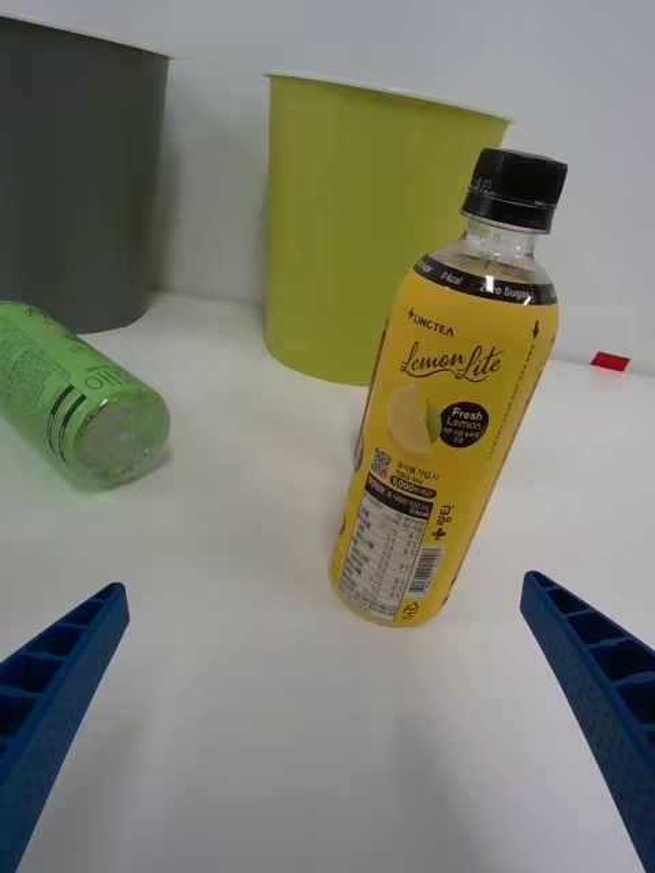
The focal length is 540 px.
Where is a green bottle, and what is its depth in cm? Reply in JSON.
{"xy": [92, 416], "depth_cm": 27.8}
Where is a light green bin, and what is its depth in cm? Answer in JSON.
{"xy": [351, 193], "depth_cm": 39.6}
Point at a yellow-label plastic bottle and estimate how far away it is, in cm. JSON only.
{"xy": [460, 356], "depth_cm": 18.6}
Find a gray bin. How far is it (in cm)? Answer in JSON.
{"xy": [81, 141], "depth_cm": 40.1}
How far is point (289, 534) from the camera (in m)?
0.31
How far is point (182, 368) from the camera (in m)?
0.46
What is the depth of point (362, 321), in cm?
45.3
